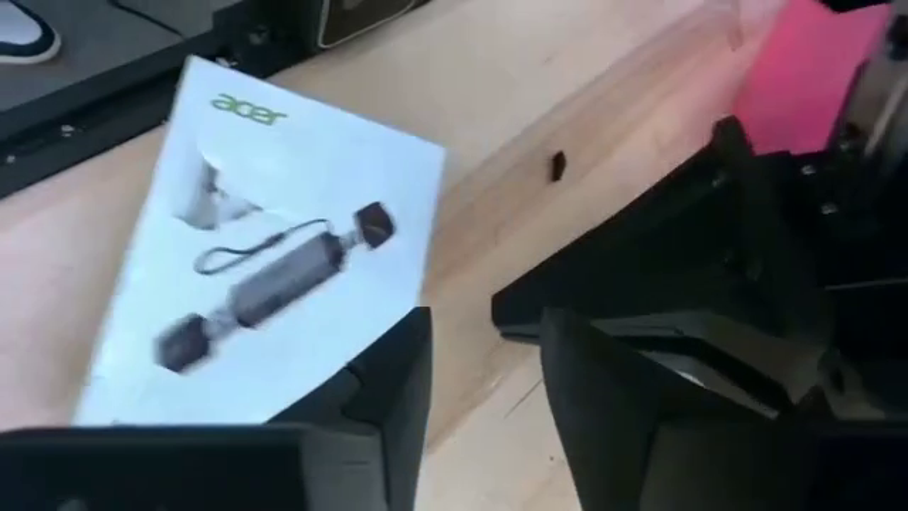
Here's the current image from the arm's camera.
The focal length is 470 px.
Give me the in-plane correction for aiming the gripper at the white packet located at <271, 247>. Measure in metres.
0.066 left, then 0.007 up
